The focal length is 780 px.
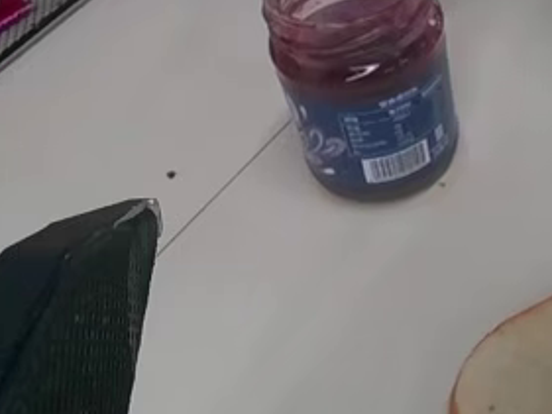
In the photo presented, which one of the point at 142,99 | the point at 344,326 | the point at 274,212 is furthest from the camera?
the point at 142,99

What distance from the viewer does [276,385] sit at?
0.781ft

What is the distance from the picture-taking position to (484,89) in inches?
11.57

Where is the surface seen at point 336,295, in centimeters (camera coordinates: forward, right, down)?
(25.3, 2.0, 2.8)

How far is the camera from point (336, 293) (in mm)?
254

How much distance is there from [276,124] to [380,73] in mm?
90

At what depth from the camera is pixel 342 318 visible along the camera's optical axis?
0.811ft

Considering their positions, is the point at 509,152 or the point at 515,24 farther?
the point at 515,24

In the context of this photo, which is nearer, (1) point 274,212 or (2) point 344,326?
(2) point 344,326

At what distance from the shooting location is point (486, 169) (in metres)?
0.27

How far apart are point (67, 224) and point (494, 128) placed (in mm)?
218

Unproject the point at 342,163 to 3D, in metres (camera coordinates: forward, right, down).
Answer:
(0.259, 0.022, -0.014)

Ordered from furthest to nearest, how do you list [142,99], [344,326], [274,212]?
1. [142,99]
2. [274,212]
3. [344,326]

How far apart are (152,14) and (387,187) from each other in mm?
181

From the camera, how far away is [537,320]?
0.21 meters

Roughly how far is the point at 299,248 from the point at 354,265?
2.2cm

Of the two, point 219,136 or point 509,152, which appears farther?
point 219,136

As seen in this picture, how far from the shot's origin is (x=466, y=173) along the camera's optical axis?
0.888ft

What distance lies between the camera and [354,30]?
22.1 cm

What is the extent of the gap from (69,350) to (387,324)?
0.575ft

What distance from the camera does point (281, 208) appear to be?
0.28 metres

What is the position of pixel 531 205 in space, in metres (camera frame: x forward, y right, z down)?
(0.254, 0.086, 0.000)

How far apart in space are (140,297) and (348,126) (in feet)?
0.51
